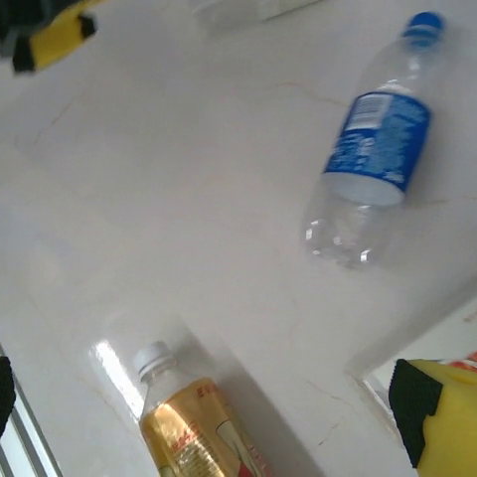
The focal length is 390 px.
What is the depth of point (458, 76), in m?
0.345
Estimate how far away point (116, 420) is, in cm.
33.7
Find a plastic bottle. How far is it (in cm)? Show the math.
Position in the image: (193, 432)
Edge pixels: (149, 447), (225, 400)
Span in the image = √((225 - 149)² + (447 - 400)²) = 89 px
Physical span ≈ 6.1 cm
Depth = focal length · physical span / span in the image = 390 · 6.1 / 89 = 26.7 cm
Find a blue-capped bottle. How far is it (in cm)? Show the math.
Position in the image: (368, 174)
Edge pixels: (345, 121), (420, 152)
Span in the image = √((420 - 345)² + (152 - 121)²) = 81 px
Physical span ≈ 6.2 cm
Depth = focal length · physical span / span in the image = 390 · 6.2 / 81 = 29.9 cm
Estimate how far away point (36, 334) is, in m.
0.394
